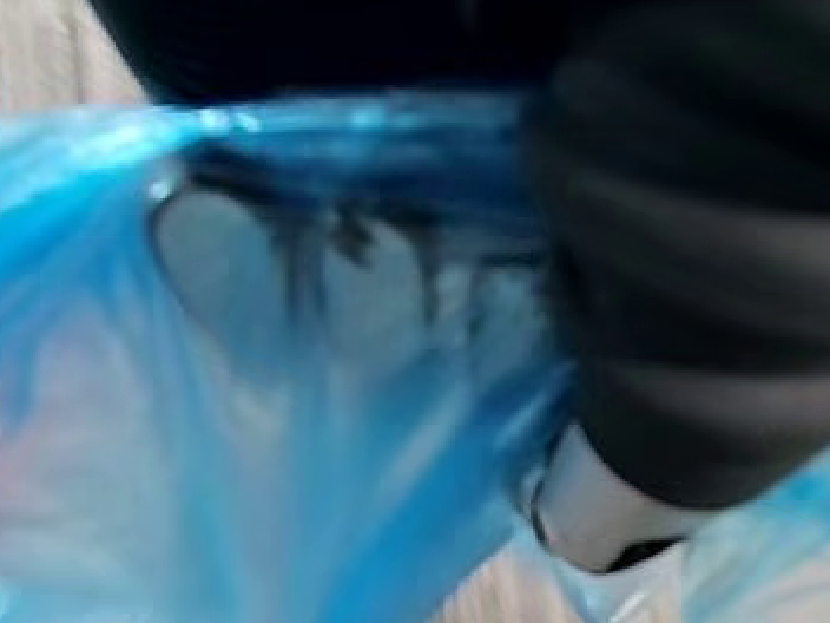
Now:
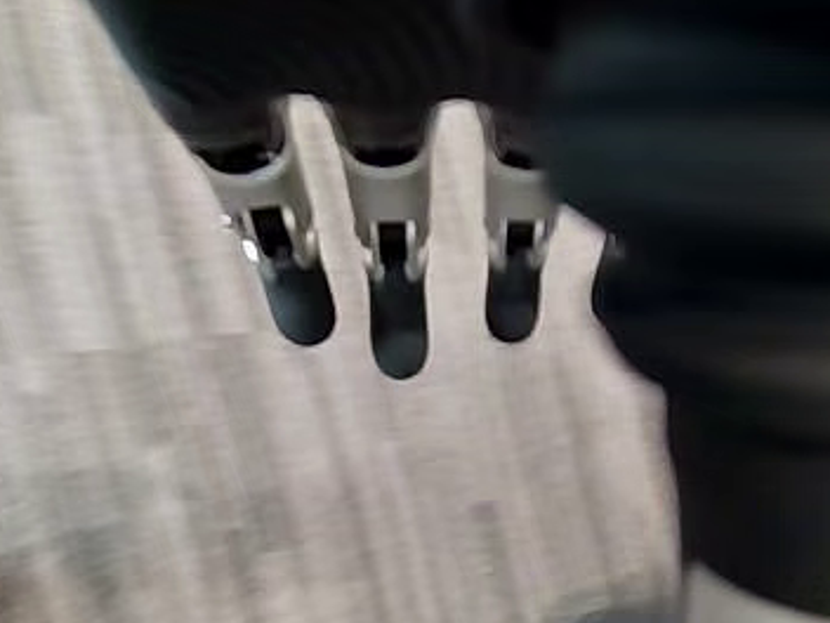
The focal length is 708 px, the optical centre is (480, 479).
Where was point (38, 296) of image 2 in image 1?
out of view
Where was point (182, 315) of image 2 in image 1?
out of view
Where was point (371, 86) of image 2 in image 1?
on the gripper
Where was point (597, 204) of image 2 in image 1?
on the gripper
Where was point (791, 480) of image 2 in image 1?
on the gripper
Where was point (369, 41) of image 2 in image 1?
on the gripper
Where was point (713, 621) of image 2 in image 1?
on the gripper
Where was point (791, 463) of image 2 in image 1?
on the gripper
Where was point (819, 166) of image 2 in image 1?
on the gripper
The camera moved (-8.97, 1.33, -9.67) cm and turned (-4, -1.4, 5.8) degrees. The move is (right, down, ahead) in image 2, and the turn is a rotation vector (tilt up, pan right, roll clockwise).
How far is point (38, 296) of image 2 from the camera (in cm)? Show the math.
Same point in image 1: out of view, so can't triangulate
Depth by eye: about 49.8 cm
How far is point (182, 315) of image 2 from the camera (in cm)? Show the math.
Same point in image 1: out of view, so can't triangulate
Depth by eye: about 53.5 cm
